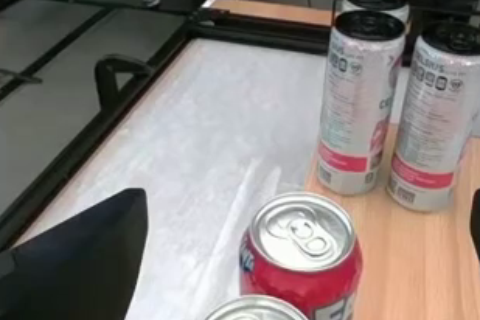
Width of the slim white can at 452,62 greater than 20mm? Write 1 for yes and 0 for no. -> 1
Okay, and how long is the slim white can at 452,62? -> 160mm.
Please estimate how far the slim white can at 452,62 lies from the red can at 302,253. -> 187mm.
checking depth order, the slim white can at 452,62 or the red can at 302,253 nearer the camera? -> The red can.
